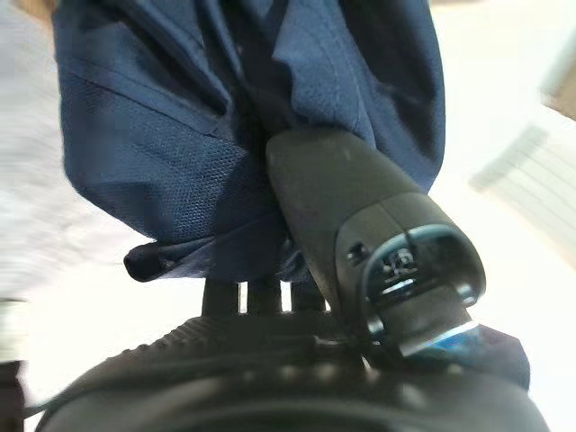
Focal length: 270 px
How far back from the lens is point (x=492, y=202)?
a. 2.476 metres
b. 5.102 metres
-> a.
